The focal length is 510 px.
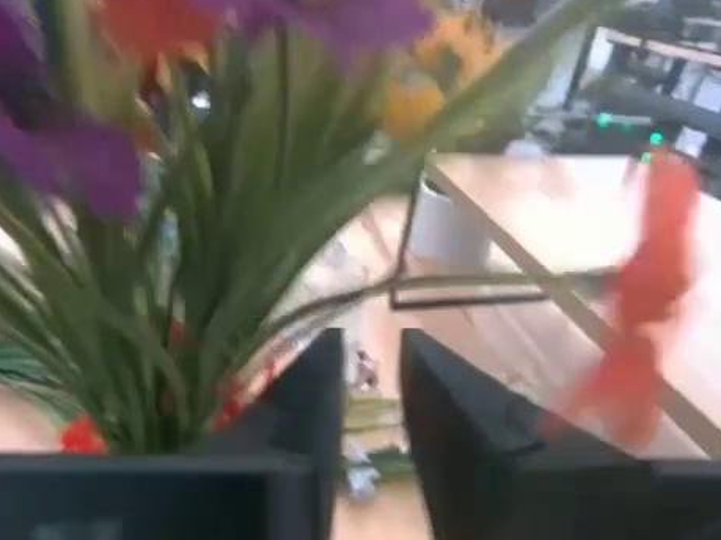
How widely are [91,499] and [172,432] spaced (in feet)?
0.341

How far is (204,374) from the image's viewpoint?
12.0 cm

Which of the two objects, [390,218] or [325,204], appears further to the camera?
[390,218]

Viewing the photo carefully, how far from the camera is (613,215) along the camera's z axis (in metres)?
0.334

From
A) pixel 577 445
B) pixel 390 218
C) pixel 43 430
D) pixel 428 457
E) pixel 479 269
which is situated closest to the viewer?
pixel 577 445

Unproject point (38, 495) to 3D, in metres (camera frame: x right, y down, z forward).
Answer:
(-0.021, 0.014, 0.030)

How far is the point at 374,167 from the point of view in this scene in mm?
103

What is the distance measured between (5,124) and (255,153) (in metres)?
0.041

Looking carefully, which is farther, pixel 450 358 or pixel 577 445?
pixel 450 358

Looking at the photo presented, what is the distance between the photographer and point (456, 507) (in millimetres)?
76

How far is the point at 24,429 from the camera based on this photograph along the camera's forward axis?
29.8cm

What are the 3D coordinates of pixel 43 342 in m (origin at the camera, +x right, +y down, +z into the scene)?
(-0.072, 0.017, 0.109)

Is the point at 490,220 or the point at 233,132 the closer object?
the point at 233,132

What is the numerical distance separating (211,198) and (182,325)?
0.106 feet

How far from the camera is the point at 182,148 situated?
0.091 metres

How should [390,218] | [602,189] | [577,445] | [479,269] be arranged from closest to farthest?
1. [577,445]
2. [602,189]
3. [479,269]
4. [390,218]

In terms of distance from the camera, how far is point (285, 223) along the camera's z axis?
10.6 centimetres

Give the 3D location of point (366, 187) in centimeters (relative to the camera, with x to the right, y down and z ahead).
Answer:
(0.1, -1.7, 10.6)

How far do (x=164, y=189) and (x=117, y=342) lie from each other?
3.9cm

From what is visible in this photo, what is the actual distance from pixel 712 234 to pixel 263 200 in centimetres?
32.7

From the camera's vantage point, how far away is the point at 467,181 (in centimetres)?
35.7

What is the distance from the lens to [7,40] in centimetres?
6.7
